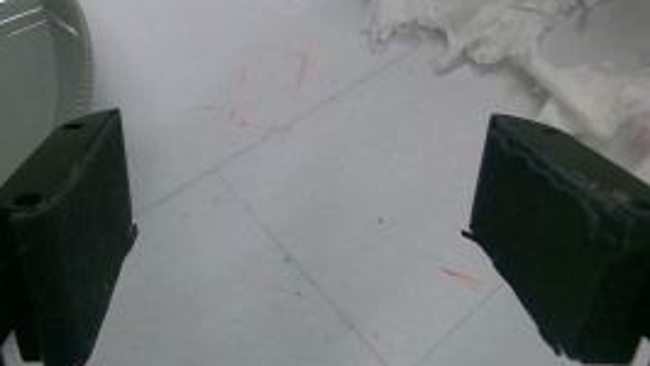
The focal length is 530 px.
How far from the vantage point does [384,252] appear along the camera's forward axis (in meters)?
0.18

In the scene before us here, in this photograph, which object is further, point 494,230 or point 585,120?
point 585,120

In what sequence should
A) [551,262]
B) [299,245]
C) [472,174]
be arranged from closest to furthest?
[551,262], [299,245], [472,174]

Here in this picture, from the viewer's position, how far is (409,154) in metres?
0.20

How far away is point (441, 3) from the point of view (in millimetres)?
252

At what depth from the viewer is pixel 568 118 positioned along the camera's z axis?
222 mm

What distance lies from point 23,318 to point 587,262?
3.33 inches

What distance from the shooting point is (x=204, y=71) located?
211 millimetres

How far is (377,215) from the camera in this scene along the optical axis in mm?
187

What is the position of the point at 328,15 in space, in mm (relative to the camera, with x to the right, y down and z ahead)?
(1, -75, 240)

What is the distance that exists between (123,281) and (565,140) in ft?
0.42

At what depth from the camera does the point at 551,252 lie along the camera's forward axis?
9.0 cm

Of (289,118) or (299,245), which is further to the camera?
(289,118)

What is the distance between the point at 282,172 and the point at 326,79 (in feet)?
0.16

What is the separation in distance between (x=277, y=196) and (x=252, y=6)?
9.9cm

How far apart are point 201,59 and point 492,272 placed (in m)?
0.14

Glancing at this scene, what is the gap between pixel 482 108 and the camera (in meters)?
0.22

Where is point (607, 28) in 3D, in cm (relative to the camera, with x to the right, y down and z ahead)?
(13.0, -7.2, 26.1)

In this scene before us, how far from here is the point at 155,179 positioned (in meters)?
0.18

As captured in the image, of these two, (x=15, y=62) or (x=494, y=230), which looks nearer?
(x=494, y=230)

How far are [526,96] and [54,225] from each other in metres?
0.20

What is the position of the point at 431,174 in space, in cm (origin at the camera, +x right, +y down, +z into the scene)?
(3.8, -0.3, 20.0)

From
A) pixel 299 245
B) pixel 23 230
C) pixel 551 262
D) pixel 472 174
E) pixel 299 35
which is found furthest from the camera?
pixel 299 35
